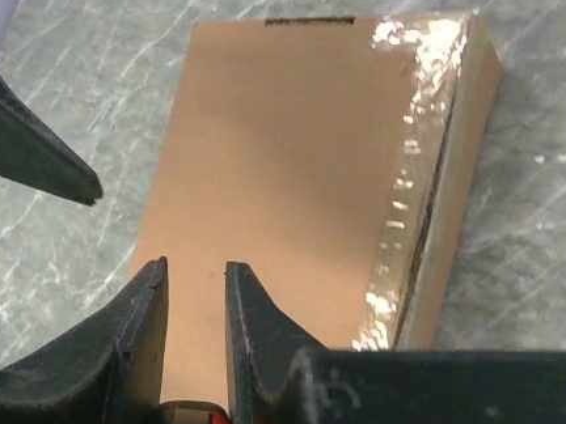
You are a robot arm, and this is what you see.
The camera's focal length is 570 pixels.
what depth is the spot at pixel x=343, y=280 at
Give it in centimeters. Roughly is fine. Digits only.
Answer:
29
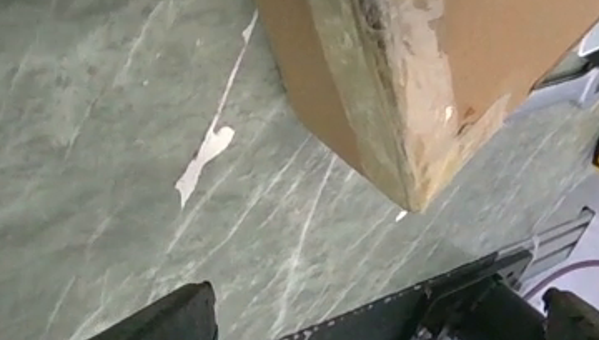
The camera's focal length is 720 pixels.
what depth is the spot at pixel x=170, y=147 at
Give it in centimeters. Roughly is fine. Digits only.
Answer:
24
